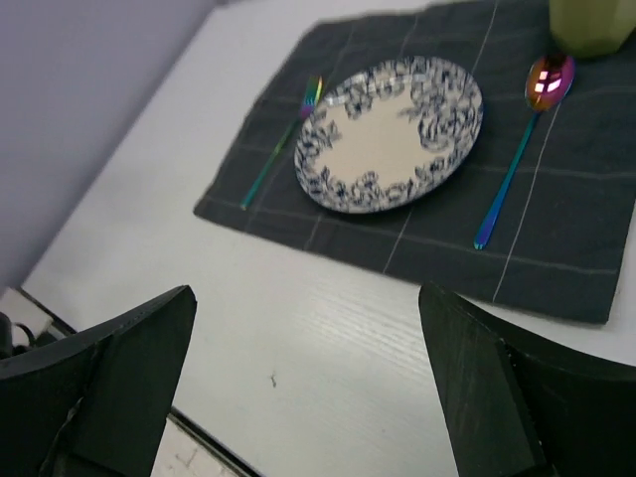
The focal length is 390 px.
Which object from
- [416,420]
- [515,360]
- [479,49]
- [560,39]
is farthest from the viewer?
[479,49]

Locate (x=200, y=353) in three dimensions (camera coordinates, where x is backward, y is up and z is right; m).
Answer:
(-0.426, -0.122, -0.130)

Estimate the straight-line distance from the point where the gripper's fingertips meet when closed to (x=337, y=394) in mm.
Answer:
218

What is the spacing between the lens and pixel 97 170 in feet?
2.54

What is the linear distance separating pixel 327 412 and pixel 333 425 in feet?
0.04

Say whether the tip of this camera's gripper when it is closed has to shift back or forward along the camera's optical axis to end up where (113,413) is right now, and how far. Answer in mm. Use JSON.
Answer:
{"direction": "back", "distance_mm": 57}

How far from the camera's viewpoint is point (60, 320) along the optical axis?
57.8 centimetres

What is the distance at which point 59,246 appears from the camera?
2.250 ft

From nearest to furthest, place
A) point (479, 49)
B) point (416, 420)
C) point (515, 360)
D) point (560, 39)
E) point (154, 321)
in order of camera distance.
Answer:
point (515, 360) < point (154, 321) < point (416, 420) < point (560, 39) < point (479, 49)

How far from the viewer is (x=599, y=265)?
0.29 meters

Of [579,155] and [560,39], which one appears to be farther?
[560,39]

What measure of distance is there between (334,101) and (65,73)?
0.53m

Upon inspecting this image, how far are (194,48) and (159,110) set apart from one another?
0.578 ft

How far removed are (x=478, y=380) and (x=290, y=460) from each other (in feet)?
0.93

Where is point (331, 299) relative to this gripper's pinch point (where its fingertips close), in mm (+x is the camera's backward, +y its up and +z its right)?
(-233, -37, 16)

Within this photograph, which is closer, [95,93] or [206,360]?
[206,360]

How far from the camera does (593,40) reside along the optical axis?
0.35 metres

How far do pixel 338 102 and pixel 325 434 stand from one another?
1.248 feet

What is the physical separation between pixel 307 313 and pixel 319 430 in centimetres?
10.7

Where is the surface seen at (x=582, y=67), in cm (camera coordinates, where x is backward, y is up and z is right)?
(-37.0, 16.6, 25.0)

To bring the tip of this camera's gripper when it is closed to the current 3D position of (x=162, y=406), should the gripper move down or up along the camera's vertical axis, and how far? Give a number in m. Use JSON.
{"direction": "down", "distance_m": 0.031}

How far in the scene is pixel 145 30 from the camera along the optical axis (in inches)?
31.26

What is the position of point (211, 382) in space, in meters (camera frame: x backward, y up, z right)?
(-0.402, -0.144, -0.112)

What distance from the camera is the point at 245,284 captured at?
44.2 centimetres

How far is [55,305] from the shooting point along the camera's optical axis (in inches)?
23.72

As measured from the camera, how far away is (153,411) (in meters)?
0.11

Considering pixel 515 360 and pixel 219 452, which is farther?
pixel 219 452
